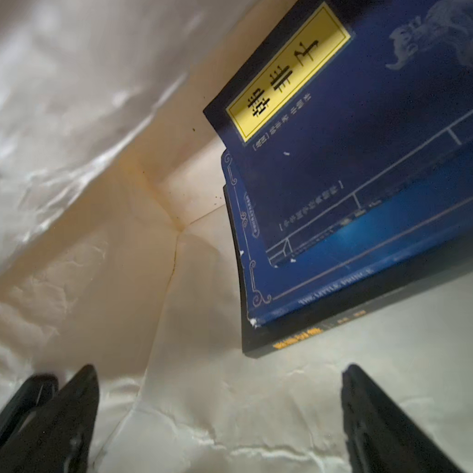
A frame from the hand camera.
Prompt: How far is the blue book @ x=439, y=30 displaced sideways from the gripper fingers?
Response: Right by 10.2 centimeters.

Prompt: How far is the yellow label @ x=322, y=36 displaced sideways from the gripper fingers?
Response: Right by 6.2 centimeters.

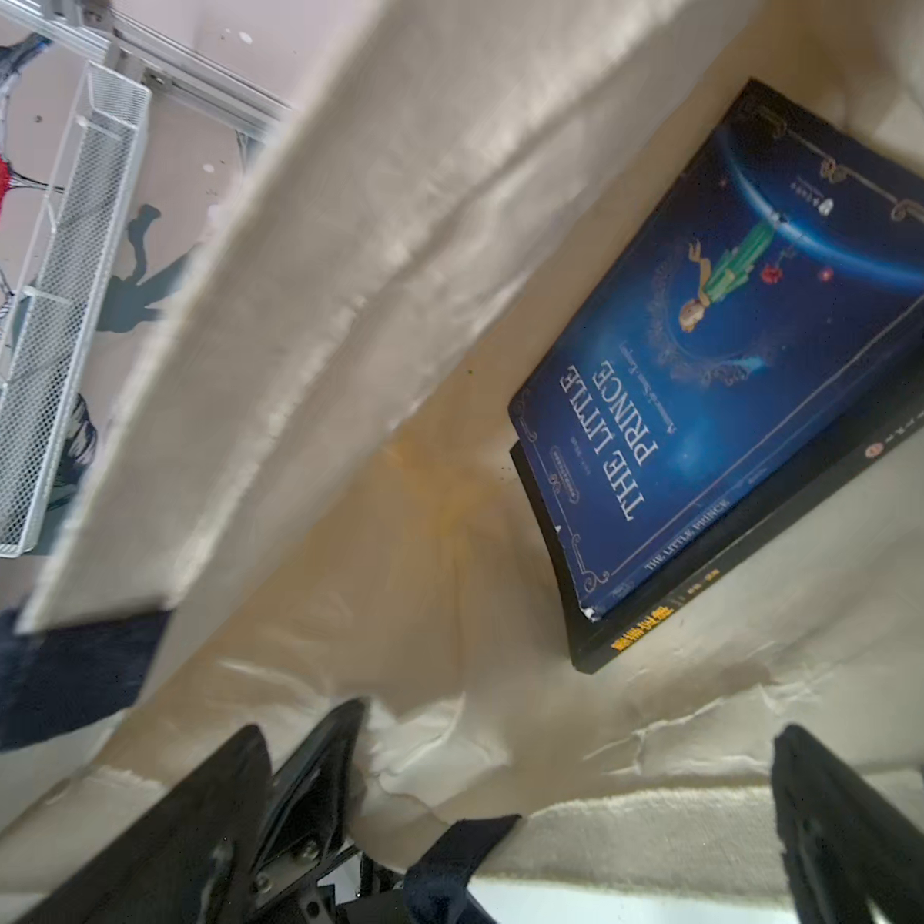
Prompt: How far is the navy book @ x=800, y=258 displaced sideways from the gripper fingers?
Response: Right by 11.0 centimeters.

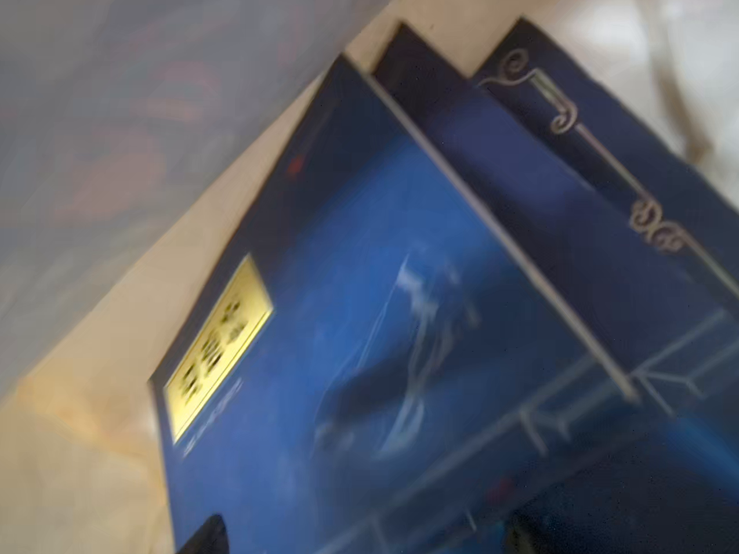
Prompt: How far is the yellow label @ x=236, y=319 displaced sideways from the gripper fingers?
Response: Left by 5.7 centimeters.

